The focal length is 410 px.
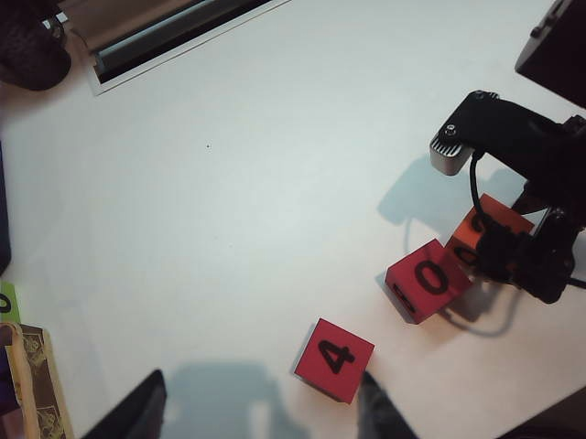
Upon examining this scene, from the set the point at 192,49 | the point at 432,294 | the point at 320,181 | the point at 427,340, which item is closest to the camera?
the point at 432,294

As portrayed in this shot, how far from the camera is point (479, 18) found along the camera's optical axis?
1.686ft

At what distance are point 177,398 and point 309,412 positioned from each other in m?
0.126

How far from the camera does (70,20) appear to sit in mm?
561

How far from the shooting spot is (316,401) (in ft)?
1.243

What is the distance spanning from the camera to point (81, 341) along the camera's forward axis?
0.430m

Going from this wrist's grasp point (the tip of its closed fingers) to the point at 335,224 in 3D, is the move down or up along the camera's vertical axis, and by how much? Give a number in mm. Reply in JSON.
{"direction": "up", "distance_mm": 34}

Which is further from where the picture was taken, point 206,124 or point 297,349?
point 206,124

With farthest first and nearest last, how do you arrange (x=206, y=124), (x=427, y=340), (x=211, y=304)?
(x=206, y=124) > (x=211, y=304) > (x=427, y=340)

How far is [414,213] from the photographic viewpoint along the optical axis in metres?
0.433

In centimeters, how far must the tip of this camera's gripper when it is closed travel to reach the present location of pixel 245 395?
32.3

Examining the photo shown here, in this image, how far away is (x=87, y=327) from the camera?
43.4 cm

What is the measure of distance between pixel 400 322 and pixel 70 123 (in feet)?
1.546

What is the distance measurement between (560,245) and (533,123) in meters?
0.078

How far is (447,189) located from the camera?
0.437 metres

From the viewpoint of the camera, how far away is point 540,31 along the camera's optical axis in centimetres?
22.0

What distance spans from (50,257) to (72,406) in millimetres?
165

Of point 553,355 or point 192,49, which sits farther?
point 192,49

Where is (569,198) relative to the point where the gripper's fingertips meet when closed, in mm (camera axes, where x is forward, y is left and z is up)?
(161, -173, 51)

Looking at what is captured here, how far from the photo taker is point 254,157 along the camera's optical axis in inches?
19.03

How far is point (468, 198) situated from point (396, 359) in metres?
0.181

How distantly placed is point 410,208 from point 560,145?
0.634 feet

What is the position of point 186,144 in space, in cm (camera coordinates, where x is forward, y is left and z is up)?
(50.2, 13.8, 9.1)

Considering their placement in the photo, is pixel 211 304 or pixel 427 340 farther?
pixel 211 304

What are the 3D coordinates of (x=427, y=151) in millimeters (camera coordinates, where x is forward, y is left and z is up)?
(457, -139, 76)

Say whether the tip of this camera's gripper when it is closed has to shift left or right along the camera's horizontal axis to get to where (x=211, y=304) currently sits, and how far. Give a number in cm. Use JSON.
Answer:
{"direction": "left", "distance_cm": 8.2}

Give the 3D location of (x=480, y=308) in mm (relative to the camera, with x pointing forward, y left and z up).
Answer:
(390, -167, -82)
